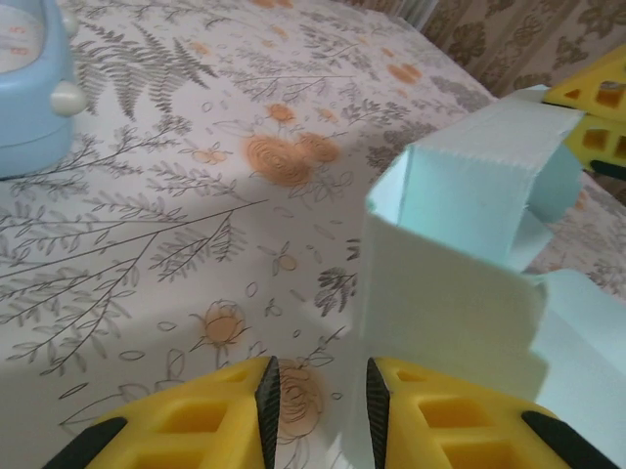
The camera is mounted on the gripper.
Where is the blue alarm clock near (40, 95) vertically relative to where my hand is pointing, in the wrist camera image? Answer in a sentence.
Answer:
Move 2.3 inches up.
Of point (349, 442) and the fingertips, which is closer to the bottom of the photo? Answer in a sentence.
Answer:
Point (349, 442) is nearer the bottom of the photo than the fingertips.
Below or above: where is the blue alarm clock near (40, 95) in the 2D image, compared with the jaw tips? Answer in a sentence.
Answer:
In the 2D image, the blue alarm clock near (40, 95) is above the jaw tips.
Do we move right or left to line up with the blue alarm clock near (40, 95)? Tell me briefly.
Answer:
The blue alarm clock near (40, 95)? left.
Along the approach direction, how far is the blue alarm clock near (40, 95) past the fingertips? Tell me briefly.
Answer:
2.6 inches more.
